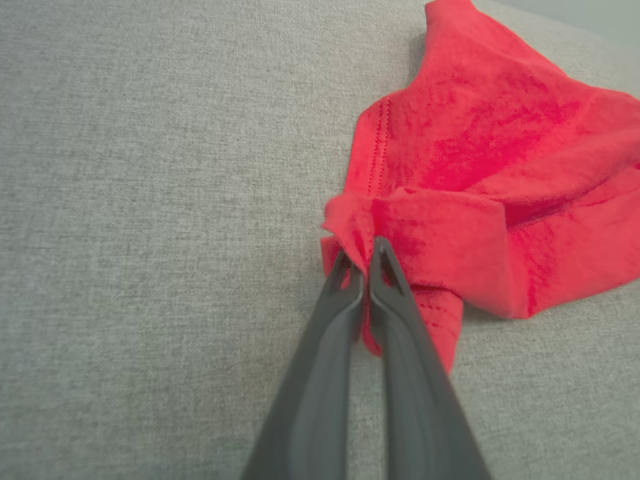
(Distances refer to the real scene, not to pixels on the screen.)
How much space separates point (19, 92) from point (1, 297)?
0.09 metres

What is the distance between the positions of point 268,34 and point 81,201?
0.14 m

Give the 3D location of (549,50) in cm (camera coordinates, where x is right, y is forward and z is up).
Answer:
(21.2, 26.9, 17.6)

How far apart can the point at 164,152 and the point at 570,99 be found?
221 mm

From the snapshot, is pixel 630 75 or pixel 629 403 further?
pixel 630 75

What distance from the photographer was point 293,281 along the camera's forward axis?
5.06 inches

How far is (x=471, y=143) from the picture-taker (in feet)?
0.52

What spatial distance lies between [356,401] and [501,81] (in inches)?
6.84

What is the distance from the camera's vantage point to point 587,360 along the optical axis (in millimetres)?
138

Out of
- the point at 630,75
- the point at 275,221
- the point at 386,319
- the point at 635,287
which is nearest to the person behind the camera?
the point at 386,319

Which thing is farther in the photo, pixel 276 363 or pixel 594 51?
pixel 594 51

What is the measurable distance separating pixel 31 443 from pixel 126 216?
0.247 ft

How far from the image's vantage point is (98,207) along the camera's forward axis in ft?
0.42

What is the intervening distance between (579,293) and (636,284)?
0.175ft

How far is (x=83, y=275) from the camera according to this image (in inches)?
4.64

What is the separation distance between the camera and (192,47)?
0.17m

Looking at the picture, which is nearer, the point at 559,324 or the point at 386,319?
the point at 386,319

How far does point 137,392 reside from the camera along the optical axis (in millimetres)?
107

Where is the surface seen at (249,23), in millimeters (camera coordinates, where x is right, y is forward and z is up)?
(-42, 192, 130)

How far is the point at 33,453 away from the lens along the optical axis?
9.7cm

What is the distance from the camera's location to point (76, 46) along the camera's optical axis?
0.529 ft

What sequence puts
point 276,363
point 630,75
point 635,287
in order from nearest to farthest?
point 276,363, point 635,287, point 630,75

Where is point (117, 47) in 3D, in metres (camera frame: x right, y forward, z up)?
(-0.101, 0.165, 0.096)
